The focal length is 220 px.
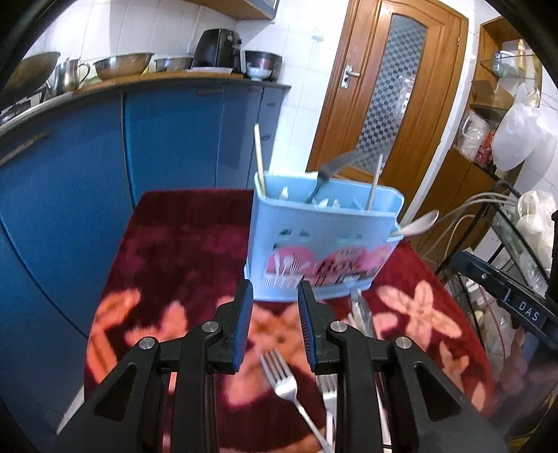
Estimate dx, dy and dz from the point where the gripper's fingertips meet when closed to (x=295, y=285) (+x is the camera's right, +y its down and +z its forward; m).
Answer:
(0.021, 0.029, 0.118)

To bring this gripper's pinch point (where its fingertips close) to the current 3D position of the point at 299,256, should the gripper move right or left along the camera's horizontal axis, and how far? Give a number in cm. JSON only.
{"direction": "right", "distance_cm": 2.1}

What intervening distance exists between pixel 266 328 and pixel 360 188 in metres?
0.202

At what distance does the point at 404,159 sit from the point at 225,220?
57.58 inches

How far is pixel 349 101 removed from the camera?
1.214 metres

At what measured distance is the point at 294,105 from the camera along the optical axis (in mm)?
1359

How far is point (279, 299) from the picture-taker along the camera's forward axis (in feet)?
0.859

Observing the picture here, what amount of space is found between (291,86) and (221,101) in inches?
32.36

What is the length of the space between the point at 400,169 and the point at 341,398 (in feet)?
5.424

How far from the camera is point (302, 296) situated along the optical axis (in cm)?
10.5

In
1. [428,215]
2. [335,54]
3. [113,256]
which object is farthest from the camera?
[335,54]

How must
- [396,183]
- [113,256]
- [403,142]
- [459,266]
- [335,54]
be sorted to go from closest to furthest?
[459,266], [113,256], [335,54], [403,142], [396,183]

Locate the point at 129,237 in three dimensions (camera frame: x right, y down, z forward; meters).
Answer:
(-0.241, 0.010, 0.288)

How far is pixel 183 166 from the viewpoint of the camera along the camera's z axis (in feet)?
2.302

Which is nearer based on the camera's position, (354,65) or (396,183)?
(354,65)

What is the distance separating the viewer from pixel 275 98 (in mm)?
1209

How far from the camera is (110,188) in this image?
42.3 cm

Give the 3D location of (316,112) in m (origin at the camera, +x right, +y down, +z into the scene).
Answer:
(0.275, -0.853, 1.348)

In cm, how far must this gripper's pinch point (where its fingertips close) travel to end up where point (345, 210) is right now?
10.0

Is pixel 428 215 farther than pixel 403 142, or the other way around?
pixel 403 142

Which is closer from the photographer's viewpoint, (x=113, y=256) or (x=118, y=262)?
(x=118, y=262)

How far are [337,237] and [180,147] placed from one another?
0.655m

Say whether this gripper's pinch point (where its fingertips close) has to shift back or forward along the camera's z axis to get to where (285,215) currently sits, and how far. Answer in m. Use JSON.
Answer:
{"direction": "forward", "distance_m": 0.053}

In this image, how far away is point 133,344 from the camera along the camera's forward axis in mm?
164

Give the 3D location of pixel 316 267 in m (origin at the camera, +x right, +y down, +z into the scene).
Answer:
(0.042, 0.038, 0.228)

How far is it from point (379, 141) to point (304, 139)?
0.564m

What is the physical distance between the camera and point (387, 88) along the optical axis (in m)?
1.068
